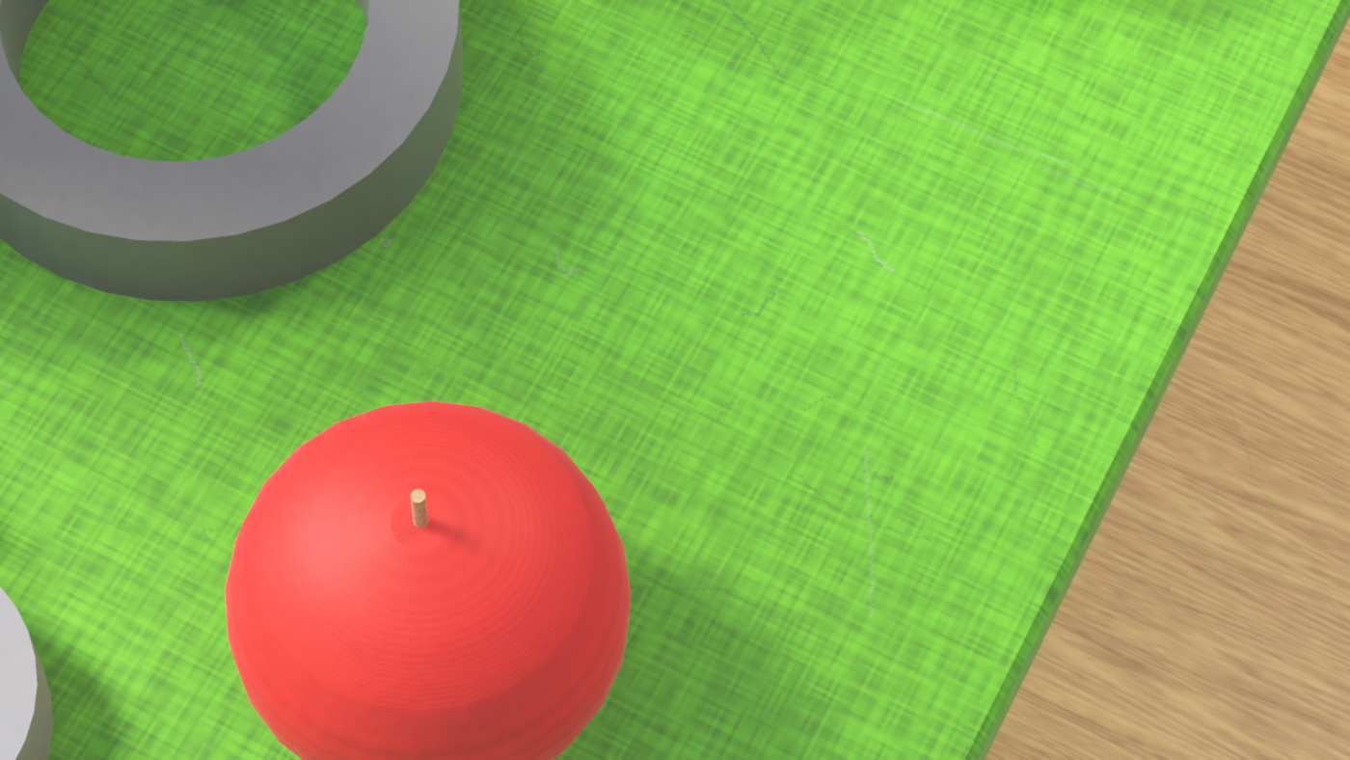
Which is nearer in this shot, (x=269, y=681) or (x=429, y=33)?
(x=269, y=681)

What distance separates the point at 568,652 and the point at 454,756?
0.088 ft

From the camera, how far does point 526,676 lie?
513 mm

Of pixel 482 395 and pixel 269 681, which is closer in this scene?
pixel 269 681

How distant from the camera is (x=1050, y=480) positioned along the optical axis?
59.5cm

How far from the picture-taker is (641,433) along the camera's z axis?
598 millimetres

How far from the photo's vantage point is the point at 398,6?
2.021 ft

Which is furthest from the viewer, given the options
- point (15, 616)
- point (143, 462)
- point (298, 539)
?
point (143, 462)

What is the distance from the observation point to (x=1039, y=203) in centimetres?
62.6

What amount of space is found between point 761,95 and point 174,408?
142 millimetres

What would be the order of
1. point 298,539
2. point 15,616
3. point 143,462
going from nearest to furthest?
point 298,539 → point 15,616 → point 143,462

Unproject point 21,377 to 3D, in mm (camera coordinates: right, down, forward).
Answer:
(-132, 0, 599)

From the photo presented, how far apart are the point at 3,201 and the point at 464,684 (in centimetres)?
15.7

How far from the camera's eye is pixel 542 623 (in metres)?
0.514

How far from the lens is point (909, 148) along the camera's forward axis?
2.073 ft

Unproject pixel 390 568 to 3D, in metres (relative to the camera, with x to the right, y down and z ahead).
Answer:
(-0.049, 0.032, 0.509)

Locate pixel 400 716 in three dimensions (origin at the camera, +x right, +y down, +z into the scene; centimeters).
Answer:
(-4.7, 5.8, 51.0)

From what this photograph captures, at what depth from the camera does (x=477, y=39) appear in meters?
0.642

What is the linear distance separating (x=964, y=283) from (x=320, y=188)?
0.134 metres

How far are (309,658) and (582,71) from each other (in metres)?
0.176

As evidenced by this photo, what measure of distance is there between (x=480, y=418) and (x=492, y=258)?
8.8cm

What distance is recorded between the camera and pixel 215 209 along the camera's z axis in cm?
59.1
